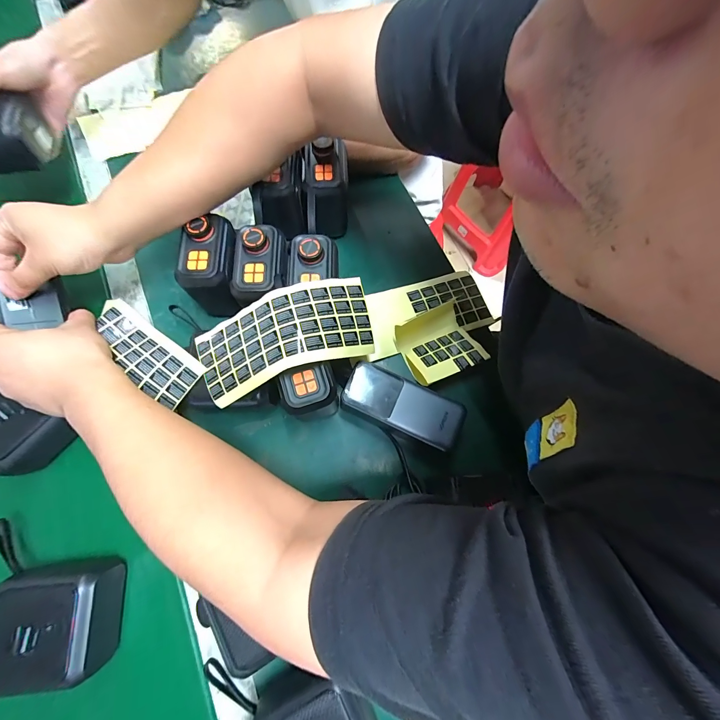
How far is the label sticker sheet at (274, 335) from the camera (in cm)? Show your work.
Edges: (201, 363), (365, 302)
Physical span ≈ 17.7 cm
Apparent span = √((365 - 201)² + (363 - 302)²) = 175 px
Focal length ≈ 320 px
Depth = focal length × physical span / apparent span = 320 × 17.7 / 175 = 32.4 cm
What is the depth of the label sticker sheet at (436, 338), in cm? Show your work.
Edges: (413, 376), (479, 343)
Physical span ≈ 9.1 cm
Apparent span = √((479 - 413)² + (376 - 343)²) = 74 px
Depth = focal length × physical span / apparent span = 320 × 9.1 / 74 = 39.4 cm
